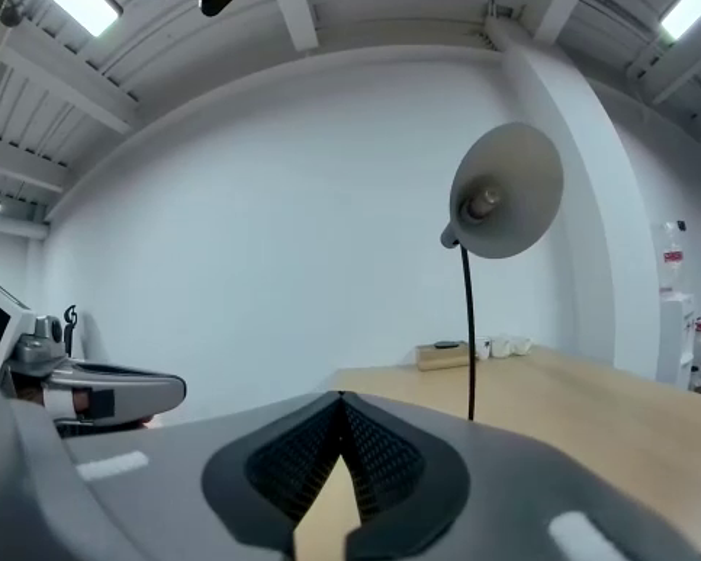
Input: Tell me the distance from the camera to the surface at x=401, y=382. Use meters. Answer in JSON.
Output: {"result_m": 0.765}
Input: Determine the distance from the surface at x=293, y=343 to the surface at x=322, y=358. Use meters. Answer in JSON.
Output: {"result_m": 0.161}
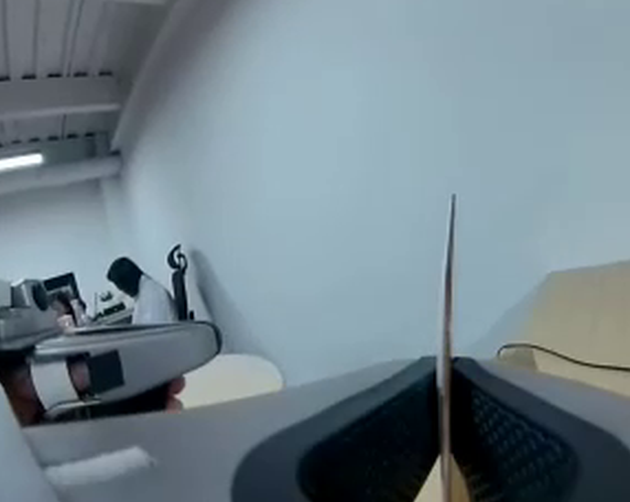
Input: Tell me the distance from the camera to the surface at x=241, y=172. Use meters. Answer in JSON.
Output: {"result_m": 1.821}
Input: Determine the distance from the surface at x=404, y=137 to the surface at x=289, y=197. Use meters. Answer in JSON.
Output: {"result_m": 0.686}
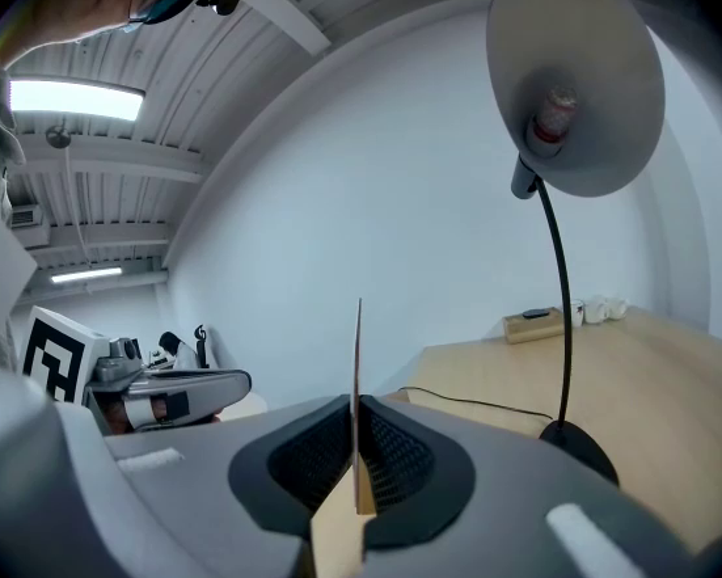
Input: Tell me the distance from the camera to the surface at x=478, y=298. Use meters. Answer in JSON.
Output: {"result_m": 0.780}
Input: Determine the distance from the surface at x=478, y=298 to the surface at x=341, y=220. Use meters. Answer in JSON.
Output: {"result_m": 0.788}
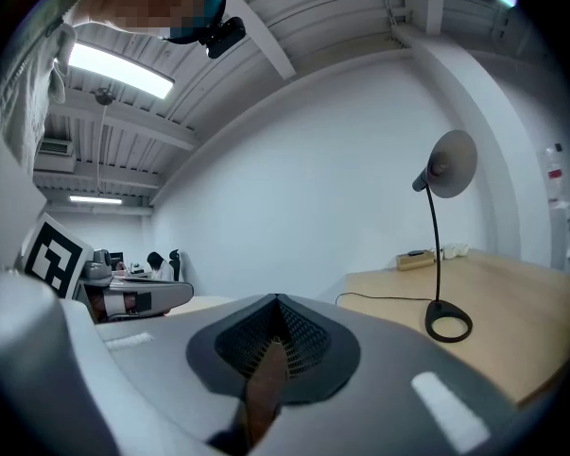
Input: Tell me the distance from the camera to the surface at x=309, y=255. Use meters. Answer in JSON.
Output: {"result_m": 1.163}
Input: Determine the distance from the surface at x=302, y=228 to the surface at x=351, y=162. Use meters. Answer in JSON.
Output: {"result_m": 0.648}
